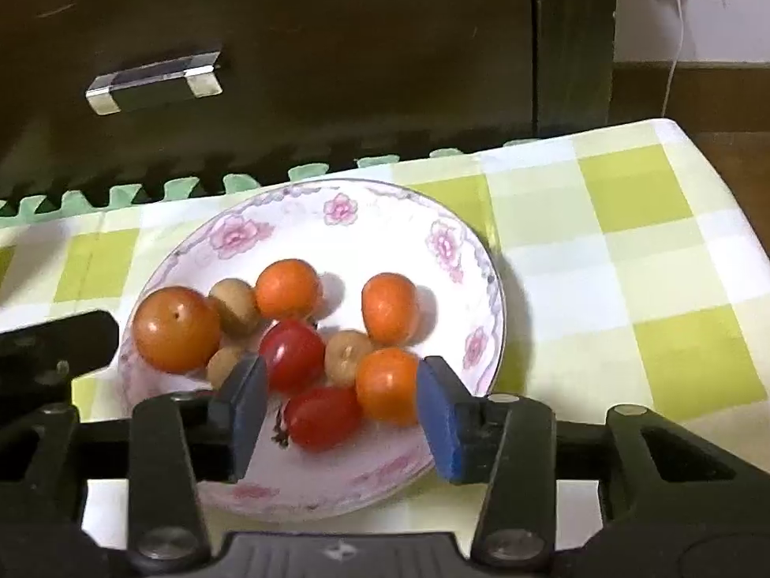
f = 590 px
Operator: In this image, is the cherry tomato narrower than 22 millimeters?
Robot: No.
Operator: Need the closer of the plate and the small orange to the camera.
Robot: small orange
